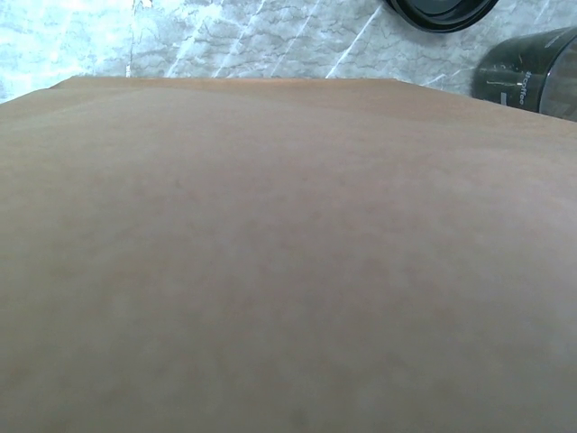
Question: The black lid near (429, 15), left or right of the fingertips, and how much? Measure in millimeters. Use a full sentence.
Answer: To be in line with the black lid near (429, 15), the fingertips should slide 106 millimeters to the right.

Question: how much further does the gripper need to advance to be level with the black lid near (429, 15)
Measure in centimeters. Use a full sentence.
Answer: The remaining forward travel before the fingers are even with the black lid near (429, 15) is 19.4 centimeters.

